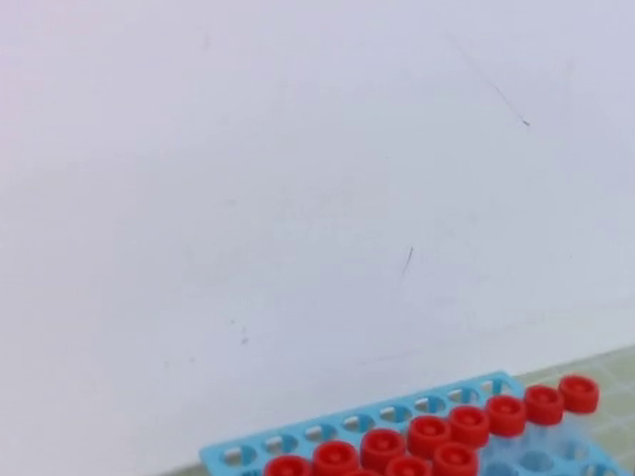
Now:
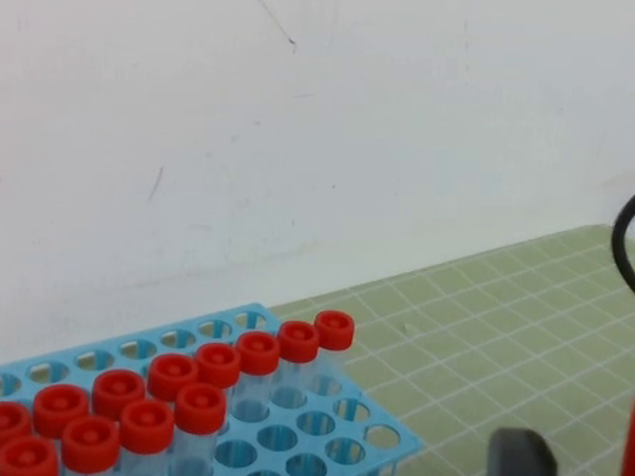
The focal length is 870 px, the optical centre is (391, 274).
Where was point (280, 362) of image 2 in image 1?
[526, 424]
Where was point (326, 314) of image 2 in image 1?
[570, 379]
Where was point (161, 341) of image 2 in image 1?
[415, 407]
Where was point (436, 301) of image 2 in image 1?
out of view
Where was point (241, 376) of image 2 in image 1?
[490, 437]
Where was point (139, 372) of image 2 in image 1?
[399, 431]
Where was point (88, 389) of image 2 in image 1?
[357, 445]
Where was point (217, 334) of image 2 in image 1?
[465, 401]
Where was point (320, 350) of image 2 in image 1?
[565, 414]
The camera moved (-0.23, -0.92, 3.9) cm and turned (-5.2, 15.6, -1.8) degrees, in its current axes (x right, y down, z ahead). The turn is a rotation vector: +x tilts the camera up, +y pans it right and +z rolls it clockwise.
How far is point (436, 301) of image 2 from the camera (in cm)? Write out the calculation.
Same point in image 1: out of view, so can't triangulate
Estimated depth ≈ 86.6 cm
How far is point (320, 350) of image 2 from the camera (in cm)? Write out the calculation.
Same point in image 1: (565, 414)
Lens distortion: small
Corrected for the turn = (565, 414) rotated by (5.2, -15.6, 1.8) degrees = (322, 333)
Disparity in y = 333 - 350 = -17 px
Pixels from centre = 333 - 274 = 59 px
Depth = (focal length × move down - pixels from centre × move ahead) / disparity = (870 × (-0.92) - 59 × 3.9) / (-17) = (-800.4 - 230.1) / (-17) = -1030.5 / (-17) = 60.6 cm
